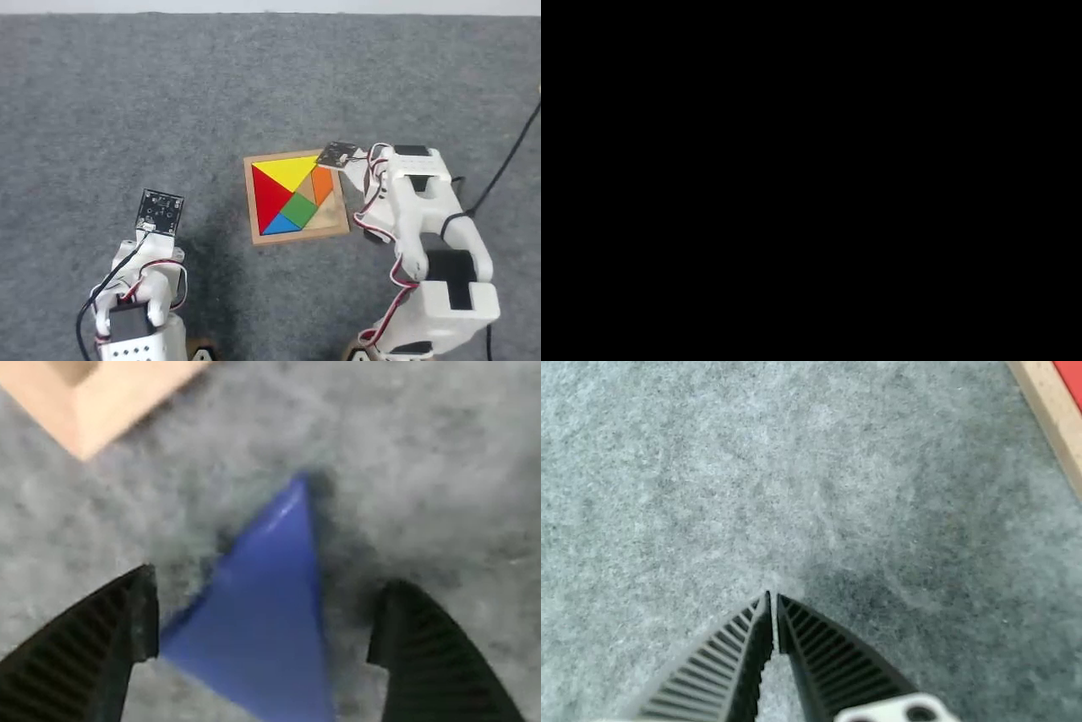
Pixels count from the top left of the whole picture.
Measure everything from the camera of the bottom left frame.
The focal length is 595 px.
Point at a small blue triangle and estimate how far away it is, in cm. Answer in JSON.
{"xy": [278, 637], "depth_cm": 11.8}
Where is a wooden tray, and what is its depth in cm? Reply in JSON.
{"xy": [86, 373], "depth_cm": 9.6}
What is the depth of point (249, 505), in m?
0.109
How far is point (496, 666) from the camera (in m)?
0.119
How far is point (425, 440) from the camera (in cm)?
9.7
